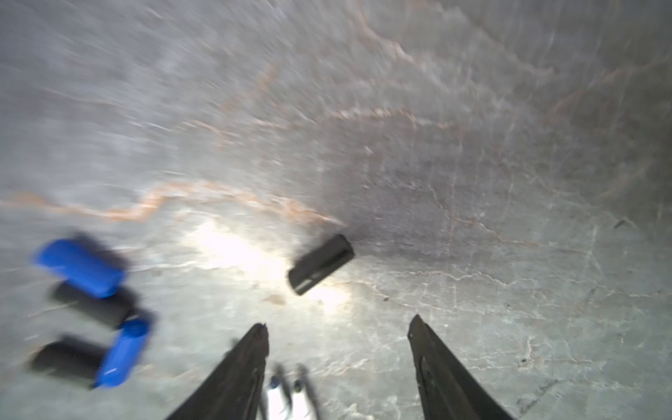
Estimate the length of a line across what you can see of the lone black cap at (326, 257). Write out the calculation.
Actual span ≈ 3.6 cm
Edges: (289, 285), (349, 241)
Span in pixels = √((349 - 289)² + (285 - 241)²) = 74 px
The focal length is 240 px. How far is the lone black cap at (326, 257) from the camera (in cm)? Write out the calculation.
Distance from the camera = focal length × actual span / span in pixels = 240 × 3.6 / 74 = 11.7 cm
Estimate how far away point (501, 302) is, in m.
0.130
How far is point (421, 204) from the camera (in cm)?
11.9
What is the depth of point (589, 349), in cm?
13.6
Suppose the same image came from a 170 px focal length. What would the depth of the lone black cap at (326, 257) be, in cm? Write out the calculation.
Distance from the camera = focal length × actual span / span in pixels = 170 × 3.6 / 74 = 8.3 cm
